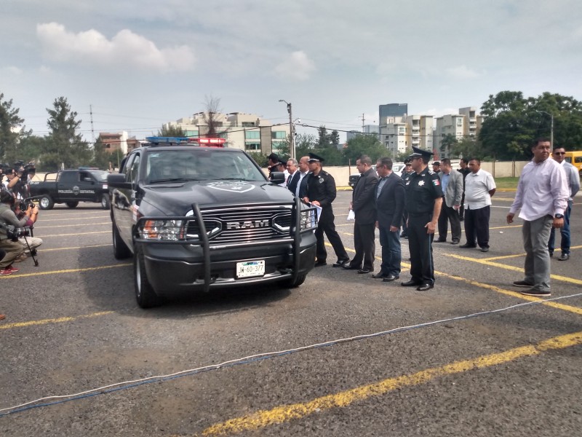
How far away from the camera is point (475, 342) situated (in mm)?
4121

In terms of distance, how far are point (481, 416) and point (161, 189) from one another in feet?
13.4

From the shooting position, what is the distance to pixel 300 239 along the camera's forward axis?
5.23 m

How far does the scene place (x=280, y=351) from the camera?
402cm

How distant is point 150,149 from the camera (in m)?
6.46

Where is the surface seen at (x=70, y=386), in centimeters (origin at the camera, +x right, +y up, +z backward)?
(-163, -124, -345)

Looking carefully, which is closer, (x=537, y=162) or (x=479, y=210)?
(x=537, y=162)

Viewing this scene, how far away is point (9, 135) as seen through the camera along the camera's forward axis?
63.2m

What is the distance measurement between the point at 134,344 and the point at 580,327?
166 inches

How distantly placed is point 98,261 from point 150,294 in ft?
12.4

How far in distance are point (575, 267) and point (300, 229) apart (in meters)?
4.67

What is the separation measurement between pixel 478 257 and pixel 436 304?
334 centimetres

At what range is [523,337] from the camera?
423cm

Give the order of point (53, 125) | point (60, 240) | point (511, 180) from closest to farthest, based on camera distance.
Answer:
point (60, 240)
point (511, 180)
point (53, 125)

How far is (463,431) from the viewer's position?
9.05 ft

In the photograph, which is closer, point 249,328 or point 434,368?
point 434,368

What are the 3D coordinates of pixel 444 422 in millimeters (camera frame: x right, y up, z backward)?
(942, -1250, -2863)

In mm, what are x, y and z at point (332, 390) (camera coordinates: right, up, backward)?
(295, -1215, -3289)

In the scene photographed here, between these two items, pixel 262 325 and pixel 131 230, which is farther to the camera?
pixel 131 230

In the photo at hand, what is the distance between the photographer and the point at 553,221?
18.2 feet

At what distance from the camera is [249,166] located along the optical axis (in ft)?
21.7

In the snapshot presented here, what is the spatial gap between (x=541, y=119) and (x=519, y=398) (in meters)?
68.4

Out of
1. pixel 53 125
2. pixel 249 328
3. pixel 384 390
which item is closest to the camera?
pixel 384 390
